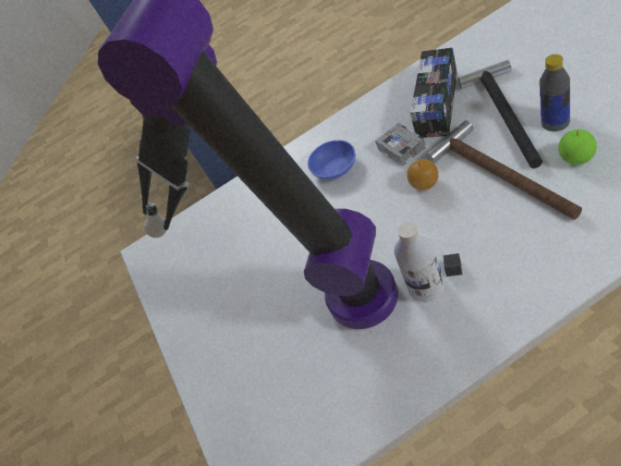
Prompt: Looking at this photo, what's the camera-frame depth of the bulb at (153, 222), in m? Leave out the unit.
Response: 1.012

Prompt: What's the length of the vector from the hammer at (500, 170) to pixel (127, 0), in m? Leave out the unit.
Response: 1.403

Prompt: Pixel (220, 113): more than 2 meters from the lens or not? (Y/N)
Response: N

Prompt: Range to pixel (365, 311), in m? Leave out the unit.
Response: 1.007

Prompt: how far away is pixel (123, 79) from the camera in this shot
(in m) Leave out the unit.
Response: 0.680

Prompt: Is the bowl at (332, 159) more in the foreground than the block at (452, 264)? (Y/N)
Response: N

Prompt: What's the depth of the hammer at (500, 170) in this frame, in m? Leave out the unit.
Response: 1.107

